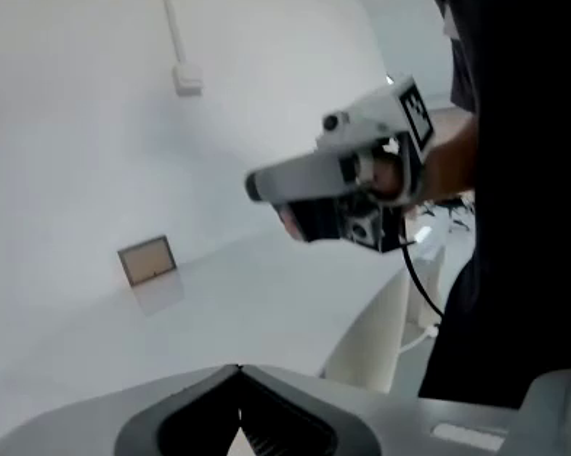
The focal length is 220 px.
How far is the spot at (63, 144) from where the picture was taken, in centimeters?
39.6 centimeters.

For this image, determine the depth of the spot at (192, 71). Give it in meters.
0.609 meters.

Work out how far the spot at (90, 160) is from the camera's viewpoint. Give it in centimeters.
45.4 centimeters.

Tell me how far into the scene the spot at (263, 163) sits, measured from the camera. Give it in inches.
34.5 inches.

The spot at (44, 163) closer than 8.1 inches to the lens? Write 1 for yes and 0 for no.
0

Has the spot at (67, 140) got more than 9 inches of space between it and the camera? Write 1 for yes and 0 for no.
1

